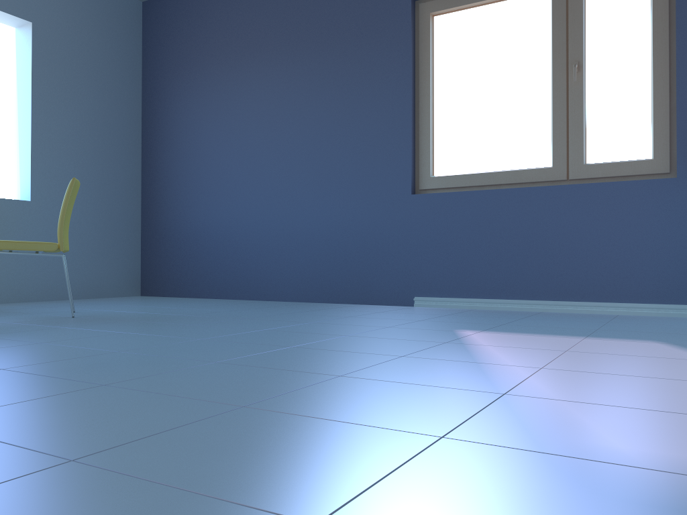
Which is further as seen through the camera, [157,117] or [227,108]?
[157,117]

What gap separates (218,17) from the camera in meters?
4.62

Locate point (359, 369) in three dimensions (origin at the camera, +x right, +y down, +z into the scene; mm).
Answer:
(41, 281, 1499)

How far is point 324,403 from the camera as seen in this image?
113 centimetres

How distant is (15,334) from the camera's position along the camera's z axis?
2.23 metres

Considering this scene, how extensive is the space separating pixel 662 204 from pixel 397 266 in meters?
1.54

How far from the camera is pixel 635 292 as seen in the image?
3.14 m

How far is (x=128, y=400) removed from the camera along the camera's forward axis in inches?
45.2

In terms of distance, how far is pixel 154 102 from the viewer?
497 cm

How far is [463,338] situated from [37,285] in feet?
11.0

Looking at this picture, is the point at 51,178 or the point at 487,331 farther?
the point at 51,178

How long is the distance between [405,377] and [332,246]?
8.94 ft

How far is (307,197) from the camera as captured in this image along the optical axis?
4182 mm

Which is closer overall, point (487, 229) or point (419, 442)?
point (419, 442)

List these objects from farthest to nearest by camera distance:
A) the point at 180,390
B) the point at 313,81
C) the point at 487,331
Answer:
1. the point at 313,81
2. the point at 487,331
3. the point at 180,390

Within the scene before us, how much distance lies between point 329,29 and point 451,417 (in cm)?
361

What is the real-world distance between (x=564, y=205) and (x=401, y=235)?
1.01 metres

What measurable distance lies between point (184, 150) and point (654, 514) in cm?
460

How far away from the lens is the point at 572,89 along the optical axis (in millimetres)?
3343

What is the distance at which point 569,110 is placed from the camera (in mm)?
3351

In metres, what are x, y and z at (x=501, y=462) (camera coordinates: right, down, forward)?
(0.21, 0.27, 0.79)

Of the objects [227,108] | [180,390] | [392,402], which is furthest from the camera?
[227,108]

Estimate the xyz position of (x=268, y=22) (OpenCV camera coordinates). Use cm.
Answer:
(-56, -173, 438)
